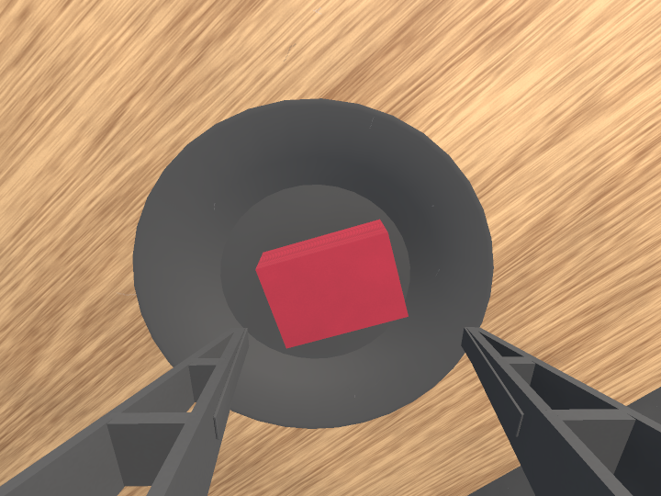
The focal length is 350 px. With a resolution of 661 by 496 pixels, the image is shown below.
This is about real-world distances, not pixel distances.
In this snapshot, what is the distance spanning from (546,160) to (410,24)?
110 mm

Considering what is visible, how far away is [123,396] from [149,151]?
179 mm

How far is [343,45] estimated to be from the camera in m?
0.187

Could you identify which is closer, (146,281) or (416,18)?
(416,18)

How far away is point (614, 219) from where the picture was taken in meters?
0.222

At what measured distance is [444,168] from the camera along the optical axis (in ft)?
0.621

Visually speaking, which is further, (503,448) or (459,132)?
(503,448)

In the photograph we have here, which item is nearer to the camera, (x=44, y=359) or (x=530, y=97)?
(x=530, y=97)

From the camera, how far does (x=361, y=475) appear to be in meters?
0.290

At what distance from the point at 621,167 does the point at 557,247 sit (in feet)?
0.188

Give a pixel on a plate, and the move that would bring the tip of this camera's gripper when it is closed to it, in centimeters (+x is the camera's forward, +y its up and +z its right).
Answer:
(294,199), offset (10.1, 5.5, -2.9)

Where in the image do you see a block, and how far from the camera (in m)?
(332, 284), 0.198 m

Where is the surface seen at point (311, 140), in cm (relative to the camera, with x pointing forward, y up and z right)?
(18.9, 5.7, -1.0)

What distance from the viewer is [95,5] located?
0.178 m

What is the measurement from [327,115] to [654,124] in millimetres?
189

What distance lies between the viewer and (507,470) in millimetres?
292

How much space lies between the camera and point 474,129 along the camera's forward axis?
202 mm

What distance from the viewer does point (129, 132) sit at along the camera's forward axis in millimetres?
198

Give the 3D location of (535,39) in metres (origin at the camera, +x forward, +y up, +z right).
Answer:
(0.188, 0.110, 0.109)
